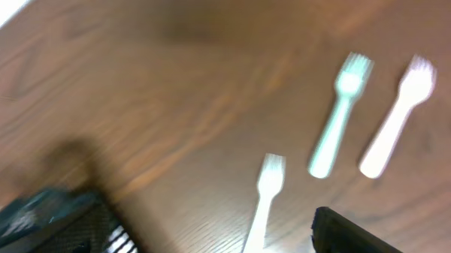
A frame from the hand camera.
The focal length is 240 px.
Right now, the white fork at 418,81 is 0.347 m from the gripper tips.
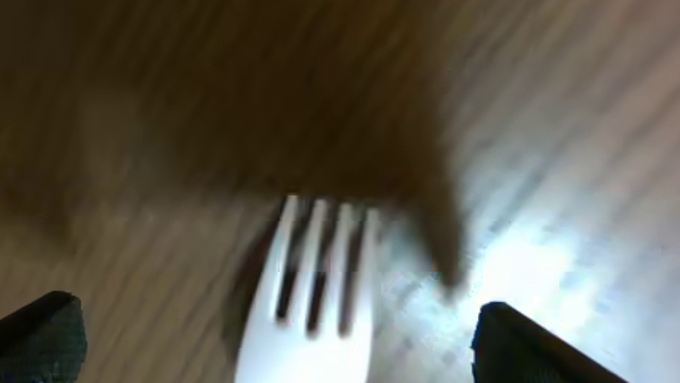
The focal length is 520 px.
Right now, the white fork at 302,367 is 0.016 m from the gripper tips.
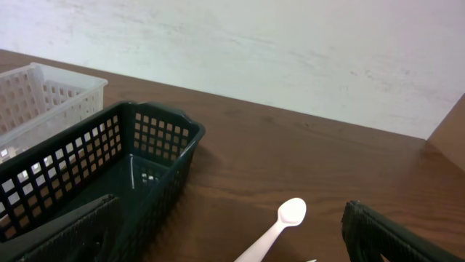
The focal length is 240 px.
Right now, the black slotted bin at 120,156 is 0.293 m from the gripper tips.
